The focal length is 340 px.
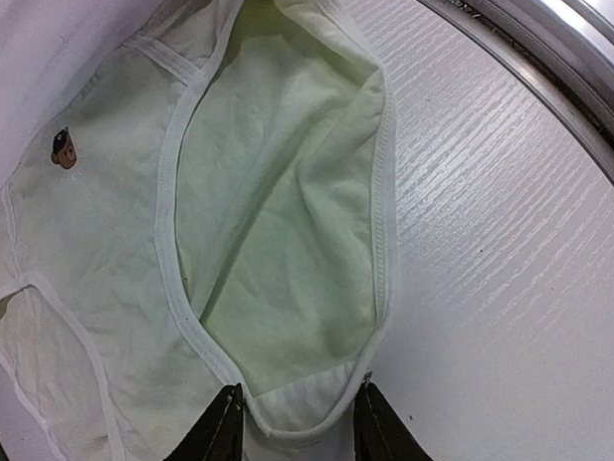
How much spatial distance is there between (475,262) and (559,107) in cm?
6.5

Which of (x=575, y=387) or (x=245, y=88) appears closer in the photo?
(x=575, y=387)

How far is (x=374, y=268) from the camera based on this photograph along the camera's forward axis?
0.338ft

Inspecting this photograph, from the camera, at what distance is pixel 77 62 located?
0.166 metres

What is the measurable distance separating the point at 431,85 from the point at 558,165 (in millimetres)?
52

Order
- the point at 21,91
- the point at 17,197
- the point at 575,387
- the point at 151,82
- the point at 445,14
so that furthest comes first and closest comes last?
the point at 21,91, the point at 17,197, the point at 151,82, the point at 445,14, the point at 575,387

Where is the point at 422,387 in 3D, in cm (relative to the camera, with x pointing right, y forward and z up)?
(3.7, 9.5, -5.0)

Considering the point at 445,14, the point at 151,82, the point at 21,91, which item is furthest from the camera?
the point at 21,91

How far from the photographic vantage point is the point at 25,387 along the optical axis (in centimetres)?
14.9

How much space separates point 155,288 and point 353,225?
3.18 inches

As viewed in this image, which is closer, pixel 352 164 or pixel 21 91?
pixel 352 164

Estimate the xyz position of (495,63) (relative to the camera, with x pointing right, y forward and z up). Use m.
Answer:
(0.068, 0.100, 0.060)

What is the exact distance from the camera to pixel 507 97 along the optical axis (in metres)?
0.098

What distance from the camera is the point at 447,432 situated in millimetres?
90

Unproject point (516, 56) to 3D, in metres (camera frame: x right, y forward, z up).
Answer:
(0.078, 0.097, 0.064)

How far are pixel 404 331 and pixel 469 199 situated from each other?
0.046 m

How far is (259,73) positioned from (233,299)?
0.285 feet

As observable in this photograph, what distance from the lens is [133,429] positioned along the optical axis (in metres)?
0.122

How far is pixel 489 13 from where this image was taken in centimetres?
10.1

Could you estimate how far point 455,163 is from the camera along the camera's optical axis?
10.1 centimetres

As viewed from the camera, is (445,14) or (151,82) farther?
(151,82)

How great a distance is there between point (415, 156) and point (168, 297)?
10.3cm

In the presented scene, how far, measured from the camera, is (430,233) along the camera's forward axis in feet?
0.330
